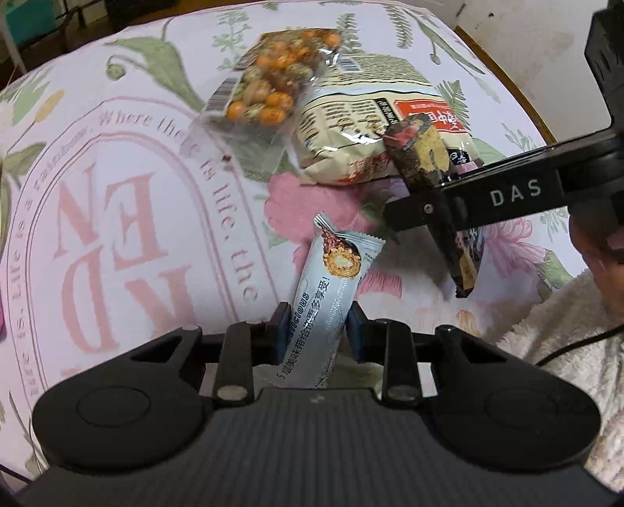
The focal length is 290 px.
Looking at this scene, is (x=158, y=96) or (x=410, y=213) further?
(x=158, y=96)

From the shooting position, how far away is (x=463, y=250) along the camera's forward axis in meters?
0.165

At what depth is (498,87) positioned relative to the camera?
34.7cm

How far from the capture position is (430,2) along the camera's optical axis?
105.6cm

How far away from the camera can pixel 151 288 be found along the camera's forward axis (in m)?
0.171

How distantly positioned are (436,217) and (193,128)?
0.199 meters

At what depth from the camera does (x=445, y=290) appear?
8.20 inches

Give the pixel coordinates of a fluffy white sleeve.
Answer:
(562, 343)

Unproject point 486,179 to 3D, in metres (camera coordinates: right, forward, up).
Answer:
(0.063, 0.093, 0.023)

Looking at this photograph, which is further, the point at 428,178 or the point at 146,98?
the point at 146,98

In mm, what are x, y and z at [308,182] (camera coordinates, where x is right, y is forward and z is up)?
(-5, 213, 43)

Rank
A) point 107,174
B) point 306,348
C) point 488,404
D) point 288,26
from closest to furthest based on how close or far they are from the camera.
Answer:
1. point 488,404
2. point 306,348
3. point 107,174
4. point 288,26

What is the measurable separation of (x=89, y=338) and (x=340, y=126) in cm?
23.4

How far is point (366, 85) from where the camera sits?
8.57 inches

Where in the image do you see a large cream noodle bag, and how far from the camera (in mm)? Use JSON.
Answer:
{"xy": [374, 128], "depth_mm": 199}

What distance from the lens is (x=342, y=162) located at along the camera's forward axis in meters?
0.196

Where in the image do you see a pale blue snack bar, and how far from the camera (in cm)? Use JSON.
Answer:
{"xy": [331, 288], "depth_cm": 14.2}

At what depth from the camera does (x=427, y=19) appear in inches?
15.66

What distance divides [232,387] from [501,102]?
46.4 centimetres

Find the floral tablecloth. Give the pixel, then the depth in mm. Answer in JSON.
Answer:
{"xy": [128, 187], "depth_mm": 191}

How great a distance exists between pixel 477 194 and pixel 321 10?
1.302 feet
